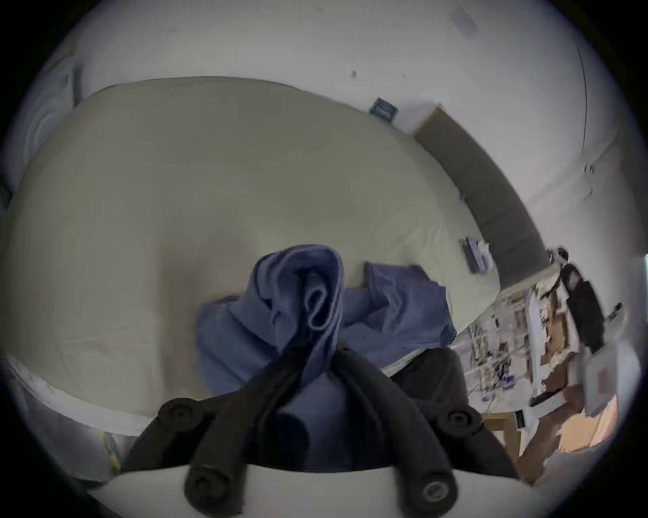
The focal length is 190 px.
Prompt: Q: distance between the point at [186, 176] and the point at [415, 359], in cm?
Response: That's roughly 59.2 centimeters.

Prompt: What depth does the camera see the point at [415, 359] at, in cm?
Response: Maybe 35.5 centimeters.

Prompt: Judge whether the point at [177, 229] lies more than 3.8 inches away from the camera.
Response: Yes.

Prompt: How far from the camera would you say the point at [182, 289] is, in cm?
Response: Maybe 20.5 centimeters.

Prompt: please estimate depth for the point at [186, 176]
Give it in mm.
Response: It's about 269 millimeters away.

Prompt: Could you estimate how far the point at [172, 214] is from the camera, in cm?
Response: 23.4 centimeters.

